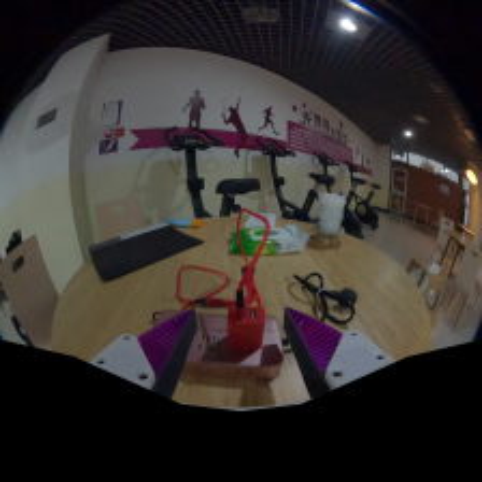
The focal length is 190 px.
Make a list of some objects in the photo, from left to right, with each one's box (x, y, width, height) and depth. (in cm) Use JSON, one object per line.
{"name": "black laptop", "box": [88, 224, 116, 58], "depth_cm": 45.7}
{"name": "wooden chair", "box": [95, 196, 51, 45], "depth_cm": 111.5}
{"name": "pink tray", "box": [155, 310, 129, 71], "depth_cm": 17.7}
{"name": "exercise bike", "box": [164, 127, 96, 90], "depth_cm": 142.2}
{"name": "red charger", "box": [228, 306, 37, 45], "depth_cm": 17.0}
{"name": "green wet wipes pack", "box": [228, 224, 82, 32], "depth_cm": 48.7}
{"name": "exercise bike", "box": [256, 136, 78, 88], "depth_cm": 202.7}
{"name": "black cable", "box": [295, 273, 62, 52], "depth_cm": 26.5}
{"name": "exercise bike", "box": [314, 151, 26, 43], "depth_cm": 272.0}
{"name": "white plastic cup", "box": [318, 194, 28, 41], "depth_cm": 50.7}
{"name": "exercise bike", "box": [342, 166, 24, 73], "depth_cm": 272.2}
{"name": "exercise bike", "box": [355, 183, 26, 47], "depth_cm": 369.7}

